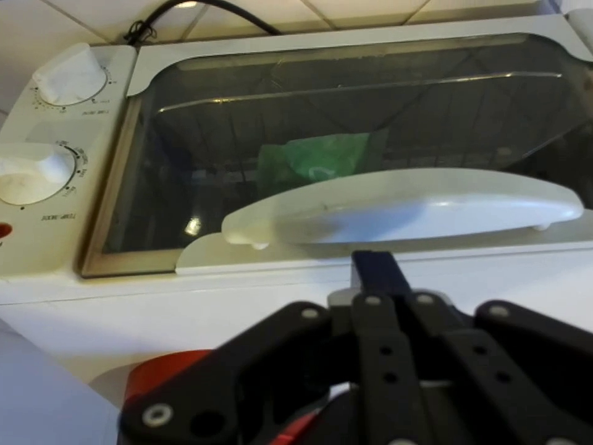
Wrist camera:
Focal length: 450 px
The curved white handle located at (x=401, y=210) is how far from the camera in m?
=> 0.170
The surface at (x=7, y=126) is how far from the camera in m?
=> 0.252
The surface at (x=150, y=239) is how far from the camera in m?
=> 0.245
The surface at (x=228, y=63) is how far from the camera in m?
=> 0.292
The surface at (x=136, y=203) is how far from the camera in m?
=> 0.240
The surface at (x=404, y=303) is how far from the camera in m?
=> 0.128
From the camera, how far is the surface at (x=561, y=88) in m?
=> 0.276
